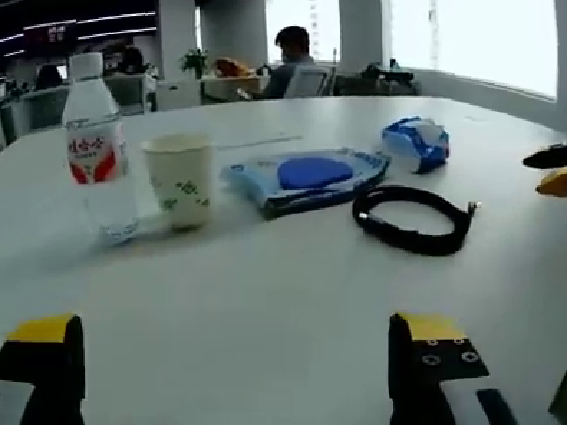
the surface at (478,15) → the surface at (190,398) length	269.7 centimeters.
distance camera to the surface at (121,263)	23.7 centimeters.
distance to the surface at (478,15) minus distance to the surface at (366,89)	-91.8 centimeters.
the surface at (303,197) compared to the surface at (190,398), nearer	The surface at (190,398).
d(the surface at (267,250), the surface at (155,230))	11.8 centimeters.
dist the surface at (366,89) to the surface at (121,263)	273.0 centimeters.
